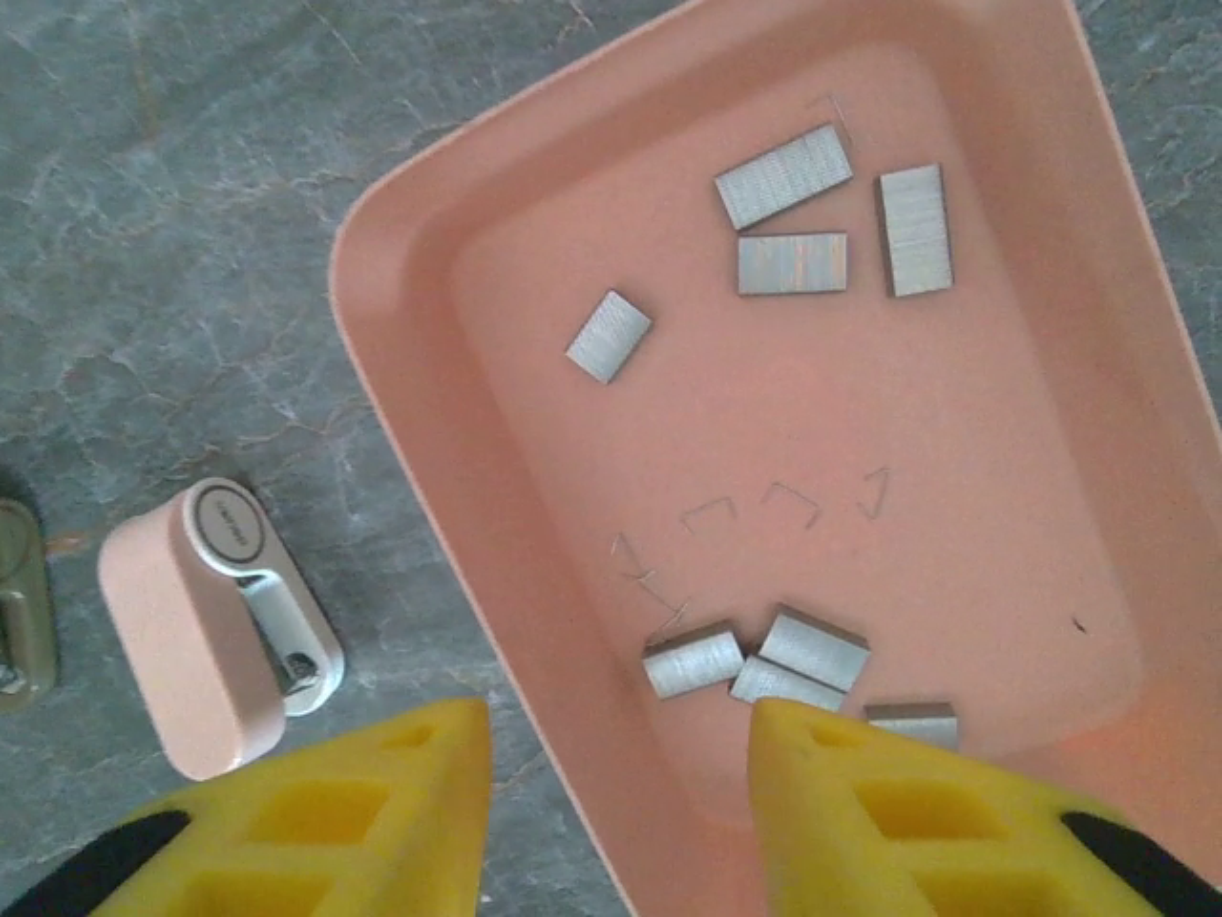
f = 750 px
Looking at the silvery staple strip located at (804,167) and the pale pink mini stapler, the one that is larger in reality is the pale pink mini stapler.
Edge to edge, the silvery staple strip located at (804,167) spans 1.2 cm.
